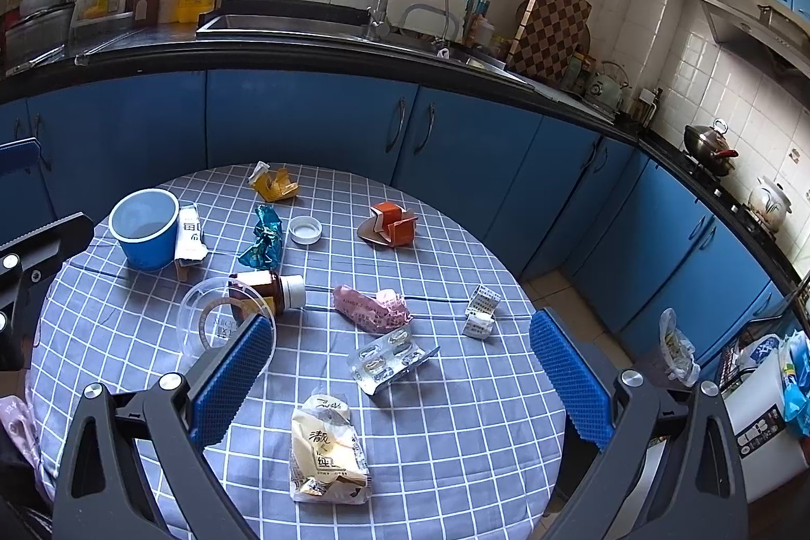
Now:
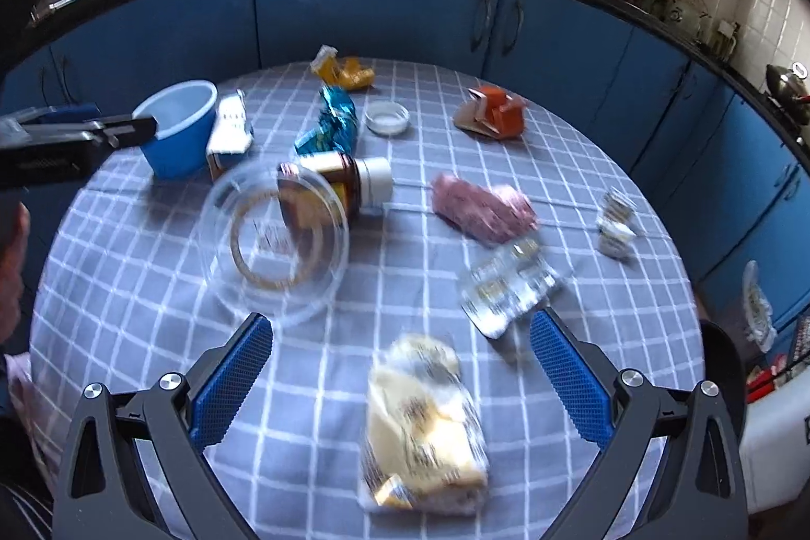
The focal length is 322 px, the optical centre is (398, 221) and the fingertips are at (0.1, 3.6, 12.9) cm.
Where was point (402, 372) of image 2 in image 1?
[311, 415]
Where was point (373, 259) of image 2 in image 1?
[293, 345]
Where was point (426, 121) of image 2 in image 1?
[336, 231]
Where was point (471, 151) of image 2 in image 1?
[368, 259]
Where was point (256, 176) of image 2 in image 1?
[215, 287]
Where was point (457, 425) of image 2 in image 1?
[348, 449]
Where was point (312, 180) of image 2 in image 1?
[251, 292]
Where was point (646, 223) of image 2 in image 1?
[514, 307]
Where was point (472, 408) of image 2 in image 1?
[358, 440]
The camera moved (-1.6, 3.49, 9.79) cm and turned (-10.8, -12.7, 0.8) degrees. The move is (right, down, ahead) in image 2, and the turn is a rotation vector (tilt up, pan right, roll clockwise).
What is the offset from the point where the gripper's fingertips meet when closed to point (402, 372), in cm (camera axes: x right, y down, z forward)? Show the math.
Match in image 1: (311, 415)
Lens distortion: too large to triangulate
Depth by eye ≈ 13.3 cm
Right of the camera ≈ 0.2 cm
Down from the camera ≈ 6.8 cm
Offset = (right, down, depth) - fingertips = (0.2, 6.8, 13.3) - (0.1, 3.6, 12.9) = (0.1, 3.2, 0.4) cm
Between the fingers? no
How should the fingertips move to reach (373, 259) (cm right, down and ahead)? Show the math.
Match in image 1: (293, 345)
Lens distortion: too large to triangulate
Depth by eye ≈ 19.4 cm
Right of the camera = (x - centre x) * depth / focal length = (373 - 398) * 19.4 / 322 = -1.5 cm
Down from the camera = (y - centre y) * depth / focal length = (259 - 221) * 19.4 / 322 = 2.3 cm
Offset = (right, down, depth) - fingertips = (-1.5, 2.3, 19.4) - (0.1, 3.6, 12.9) = (-1.6, -1.3, 6.5) cm
Between the fingers? no
